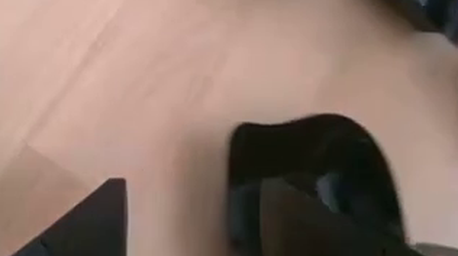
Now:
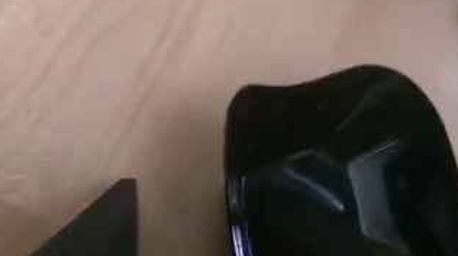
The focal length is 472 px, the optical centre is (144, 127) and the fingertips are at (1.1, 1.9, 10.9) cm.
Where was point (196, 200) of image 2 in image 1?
[207, 206]
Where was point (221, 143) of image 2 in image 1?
[226, 164]
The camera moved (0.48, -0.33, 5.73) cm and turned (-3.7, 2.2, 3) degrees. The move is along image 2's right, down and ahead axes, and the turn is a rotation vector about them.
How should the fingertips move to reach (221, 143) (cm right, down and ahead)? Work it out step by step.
Match in image 1: (226, 164)
Lens distortion: small
With the camera's turn undone = (226, 164) rotated by (3.7, -2.2, -3) degrees = (208, 129)
Disparity in y = 129 − 143 = -14 px
Pixels from centre = 129 − 127 = 2 px
Depth = (focal length × move down − pixels from centre × move ahead) ÷ disparity = (472 × (-0.33) − 2 × 5.73) ÷ (-14) = (-155.76 − 11.46) ÷ (-14) = -167.22 ÷ (-14) = 11.9 cm
Right of the camera = (x − centre x) × depth ÷ focal length = (221 − 144) × 11.9 ÷ 472 = 1.9 cm
Down from the camera = (y − centre y) × depth ÷ focal length = (143 − 127) × 11.9 ÷ 472 = 0.4 cm
From the fingertips = (right, down, depth) − fingertips = (1.9, 0.4, 11.9) − (1.1, 1.9, 10.9) = (0.8, -1.5, 1.0) cm
Between the fingers? no
